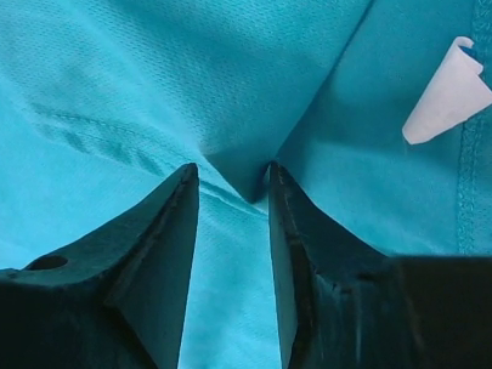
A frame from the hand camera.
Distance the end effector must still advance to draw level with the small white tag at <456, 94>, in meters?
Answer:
0.010 m more.
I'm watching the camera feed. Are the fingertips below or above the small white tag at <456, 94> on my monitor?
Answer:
In the 2D image, the fingertips are below the small white tag at <456, 94>.
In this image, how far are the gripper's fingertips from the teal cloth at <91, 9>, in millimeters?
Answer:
The gap is 67 mm.
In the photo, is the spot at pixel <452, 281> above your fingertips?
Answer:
No.
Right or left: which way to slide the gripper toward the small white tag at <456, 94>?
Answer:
Pretty sure it's right.
